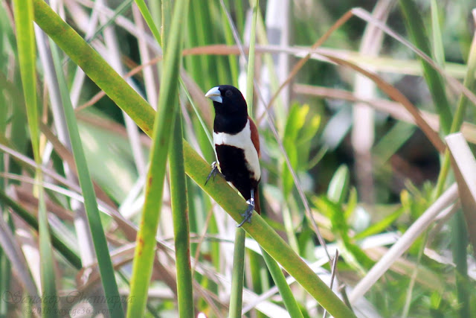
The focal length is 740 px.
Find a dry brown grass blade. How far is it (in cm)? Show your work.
Pixel: (399, 99)
Edge pixels: (323, 54), (445, 145)
Size in the image = sqrt((445 - 323)**2 + (145 - 54)**2) = 152 px
Physical size ~ 11.8 cm
Depth = focal length * physical size / size in the image = 740 * 11.8 / 152 = 57.4 cm
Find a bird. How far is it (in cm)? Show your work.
Pixel: (236, 146)
Edge pixels: (223, 85), (250, 220)
Size in the image = sqrt((250 - 223)**2 + (220 - 85)**2) = 138 px
Physical size ~ 11.1 cm
Depth = focal length * physical size / size in the image = 740 * 11.1 / 138 = 59.5 cm
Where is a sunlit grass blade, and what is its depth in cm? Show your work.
Pixel: (190, 156)
Edge pixels: (34, 2), (351, 315)
Size in the image = sqrt((351 - 34)**2 + (315 - 2)**2) = 445 px
Physical size ~ 26.7 cm
Depth = focal length * physical size / size in the image = 740 * 26.7 / 445 = 44.4 cm
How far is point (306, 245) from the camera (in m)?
0.674
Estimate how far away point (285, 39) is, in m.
0.752
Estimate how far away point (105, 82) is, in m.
0.421
